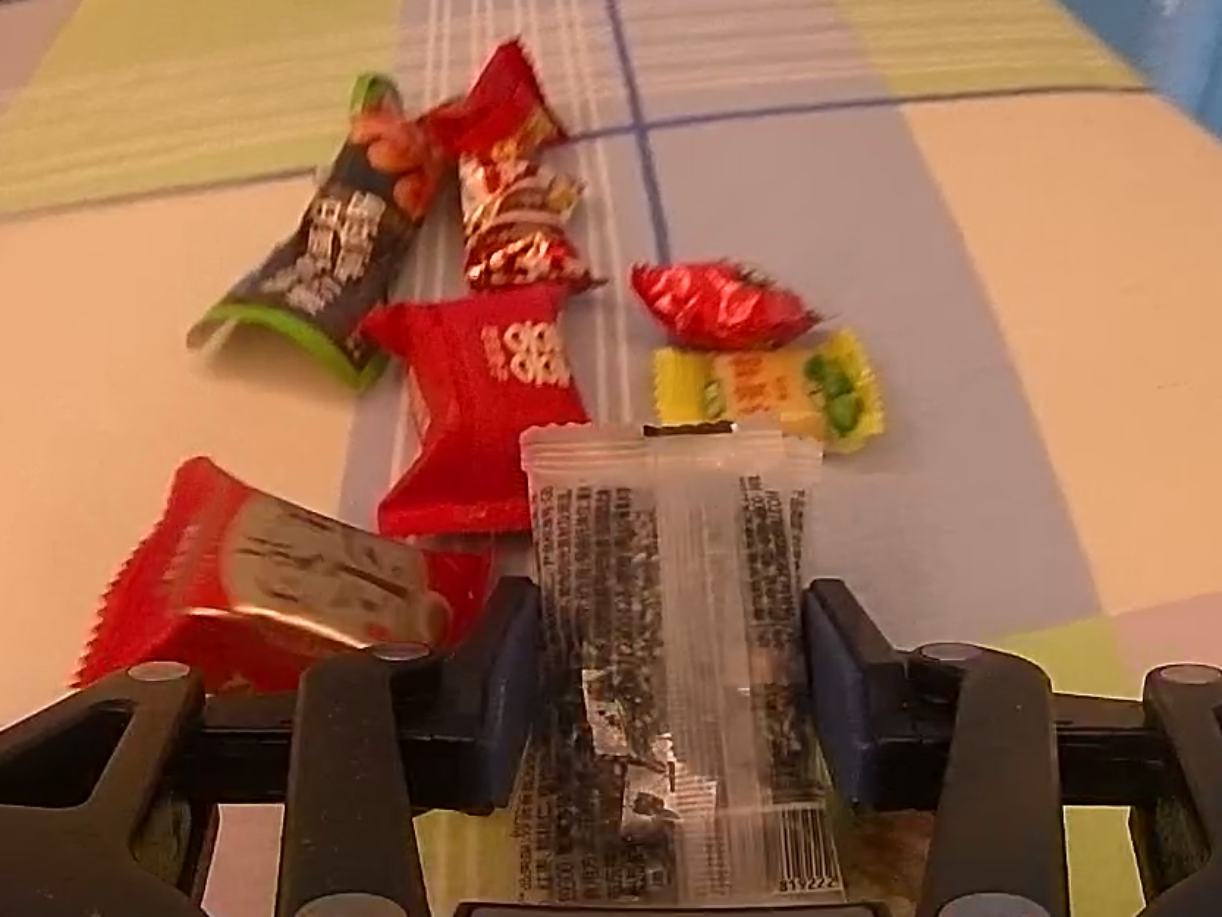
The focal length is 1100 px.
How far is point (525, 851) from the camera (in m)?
0.123
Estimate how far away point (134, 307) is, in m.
0.266
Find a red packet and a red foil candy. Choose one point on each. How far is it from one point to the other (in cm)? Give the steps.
Red packet: at (245, 587), depth ≈ 15.8 cm
Red foil candy: at (710, 302), depth ≈ 23.7 cm
Difference in the image plane ≈ 8.7 cm
Depth difference = 23.7 - 15.8 = 7.9 cm
Distance = √(difference in the image plane² + depth difference²) = √(8.7² + 7.9²) = 11.8 cm
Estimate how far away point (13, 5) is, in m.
0.411
